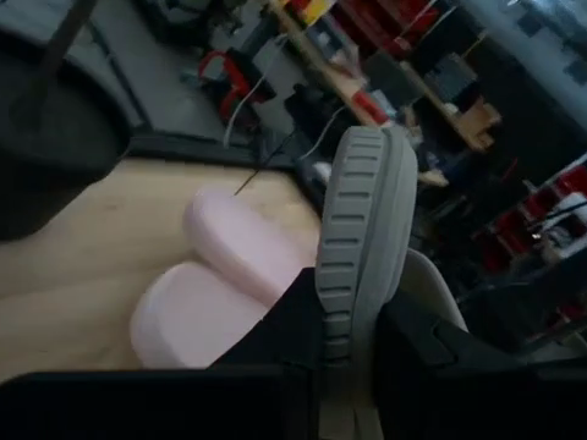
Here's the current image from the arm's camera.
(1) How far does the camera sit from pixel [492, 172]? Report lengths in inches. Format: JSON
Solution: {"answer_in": 149.8}
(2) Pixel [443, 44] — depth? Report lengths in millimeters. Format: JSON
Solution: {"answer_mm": 4275}
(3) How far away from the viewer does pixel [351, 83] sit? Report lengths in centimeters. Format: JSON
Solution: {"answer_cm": 248.1}
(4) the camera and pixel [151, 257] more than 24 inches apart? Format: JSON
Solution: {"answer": false}
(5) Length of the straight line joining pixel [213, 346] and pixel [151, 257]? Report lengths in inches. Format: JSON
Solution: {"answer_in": 5.6}
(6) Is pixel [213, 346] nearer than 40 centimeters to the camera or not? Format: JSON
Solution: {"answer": true}
